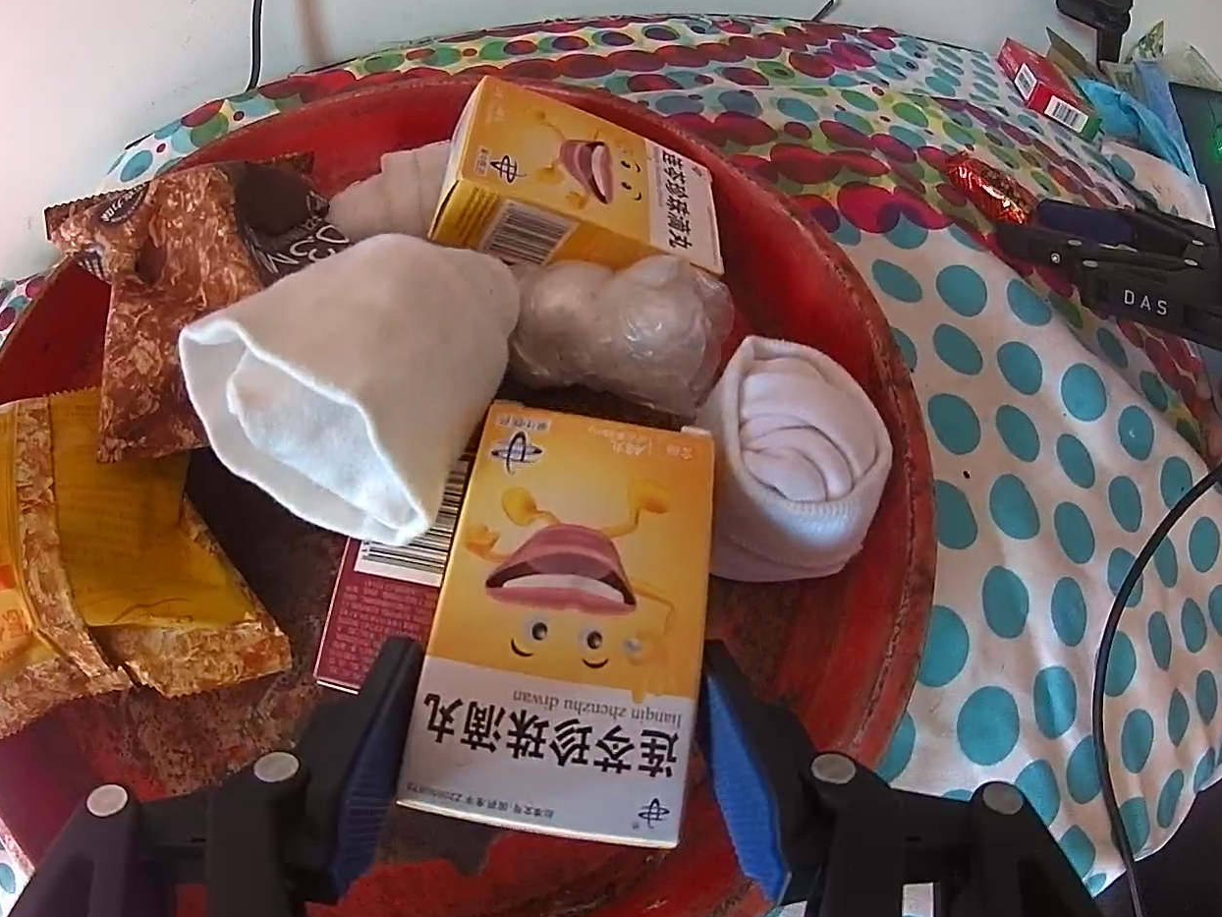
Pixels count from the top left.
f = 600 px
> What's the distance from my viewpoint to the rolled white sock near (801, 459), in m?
Relative to the camera, the rolled white sock near (801, 459) sits at a depth of 0.122 m.
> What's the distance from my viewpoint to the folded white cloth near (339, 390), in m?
Relative to the camera, the folded white cloth near (339, 390) sits at a depth of 0.103 m.
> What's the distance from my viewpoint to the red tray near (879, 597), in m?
Relative to the camera, the red tray near (879, 597) sits at a depth of 0.128 m.
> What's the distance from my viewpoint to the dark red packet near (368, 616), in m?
Relative to the camera, the dark red packet near (368, 616) sits at a depth of 0.130 m.
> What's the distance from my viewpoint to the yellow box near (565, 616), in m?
Relative to the camera, the yellow box near (565, 616) sits at a depth of 0.107 m.
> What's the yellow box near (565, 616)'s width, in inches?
Measured across, the yellow box near (565, 616) comes to 1.9 in.
